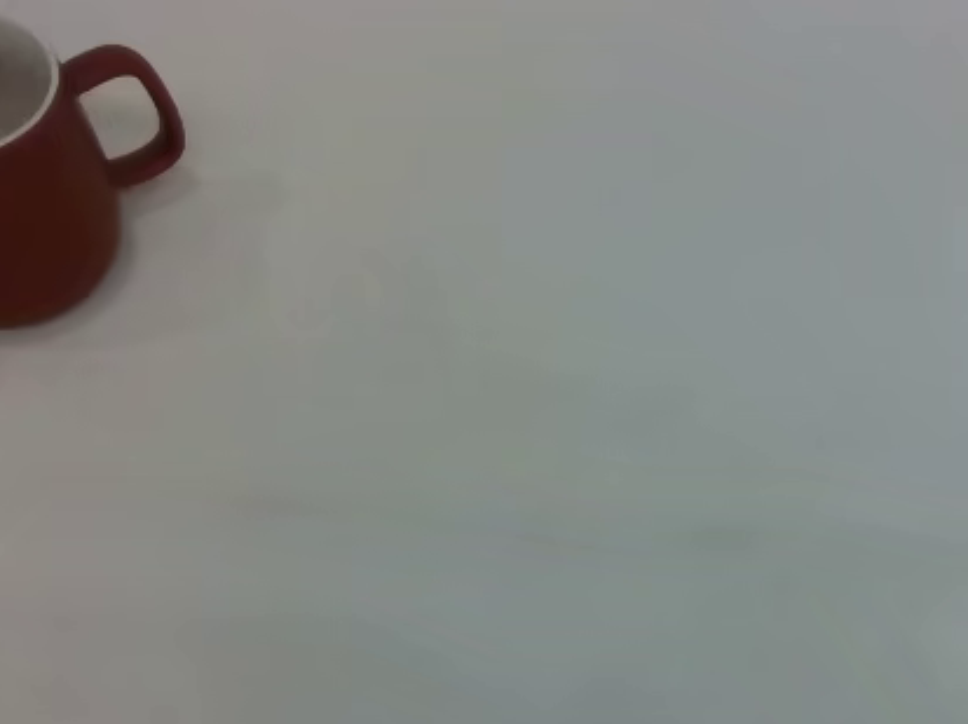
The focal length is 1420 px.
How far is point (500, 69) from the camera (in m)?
0.658
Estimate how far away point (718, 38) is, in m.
0.682
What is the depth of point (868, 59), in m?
0.683
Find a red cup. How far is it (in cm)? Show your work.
Position in the image: (8, 174)
Edge pixels: (43, 45), (43, 319)
Size in pixels = 319 − 45 = 274 px
Physical size ≈ 10.2 cm
Distance from the camera = focal length × physical size / size in pixels = 1420 × 10.2 / 274 = 52.9 cm
